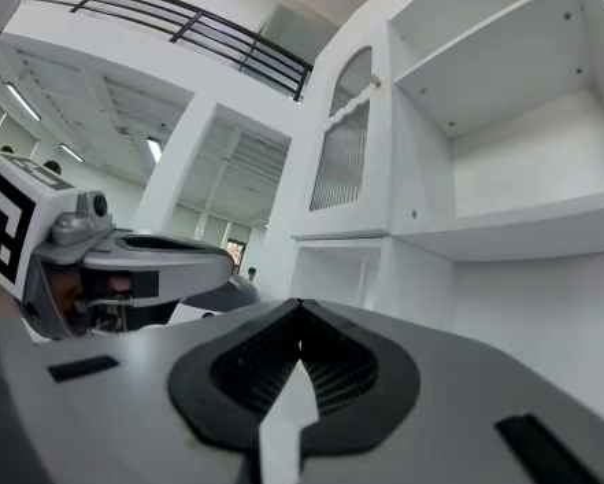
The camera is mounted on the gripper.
Q1. How far does the camera sit from pixel column 445, row 277?
Options: 8.9 inches | 5.5 inches | 14.3 inches
A1. 14.3 inches

Q2. How far does the camera sit from pixel column 288, row 19?
Options: 80.8 inches | 118.2 inches
A2. 80.8 inches

Q3. How far does the camera sit from pixel column 308, row 67?
Options: 76.9 inches | 145.9 inches | 276.8 inches | 40.5 inches
A3. 76.9 inches

Q4. How far does the camera sit from pixel column 126, row 222?
Options: 181.8 inches | 115.6 inches
A4. 181.8 inches

Q5. How far does the camera sit from pixel column 492, row 183?
Options: 13.1 inches | 8.1 inches
A5. 13.1 inches

Q6. How far does the camera sit from pixel column 475, row 128?
Options: 64.7 inches | 6.5 inches | 14.0 inches | 30.0 inches
A6. 14.0 inches

